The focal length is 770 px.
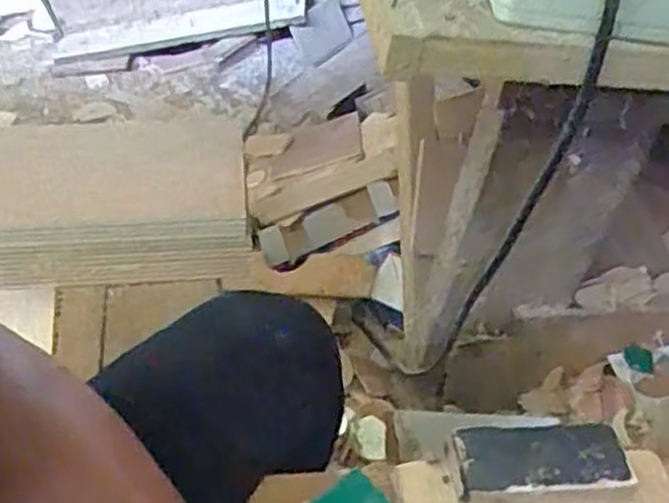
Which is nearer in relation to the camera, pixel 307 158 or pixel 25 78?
pixel 307 158

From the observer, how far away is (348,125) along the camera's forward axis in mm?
1241

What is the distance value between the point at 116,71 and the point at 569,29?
1.149m

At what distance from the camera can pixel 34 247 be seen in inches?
23.99

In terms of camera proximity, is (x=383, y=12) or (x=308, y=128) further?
(x=308, y=128)

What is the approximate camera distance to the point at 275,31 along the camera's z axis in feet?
4.545

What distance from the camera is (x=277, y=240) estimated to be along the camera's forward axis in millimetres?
1012

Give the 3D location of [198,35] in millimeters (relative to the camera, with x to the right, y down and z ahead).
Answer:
(-260, -412, 1446)

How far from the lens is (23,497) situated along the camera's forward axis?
27.9cm

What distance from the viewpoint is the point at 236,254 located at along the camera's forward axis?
24.90 inches

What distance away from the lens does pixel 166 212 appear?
60.4 centimetres

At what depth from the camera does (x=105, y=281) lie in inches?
25.19

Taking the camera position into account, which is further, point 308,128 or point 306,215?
point 308,128

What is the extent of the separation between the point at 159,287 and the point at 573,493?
1.276 feet

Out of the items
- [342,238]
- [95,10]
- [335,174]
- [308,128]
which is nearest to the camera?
[342,238]

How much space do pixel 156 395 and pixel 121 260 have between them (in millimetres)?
245

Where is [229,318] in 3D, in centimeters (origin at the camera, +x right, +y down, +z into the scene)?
(-5.7, 3.6, 41.7)

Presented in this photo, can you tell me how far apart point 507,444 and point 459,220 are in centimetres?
31.0

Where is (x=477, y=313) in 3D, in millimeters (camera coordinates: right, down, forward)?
(135, 58, 737)

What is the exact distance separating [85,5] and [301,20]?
0.451m

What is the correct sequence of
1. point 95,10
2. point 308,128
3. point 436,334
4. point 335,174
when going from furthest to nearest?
point 95,10, point 308,128, point 335,174, point 436,334

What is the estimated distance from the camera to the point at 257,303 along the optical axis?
42.5 cm

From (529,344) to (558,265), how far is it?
9.4 cm
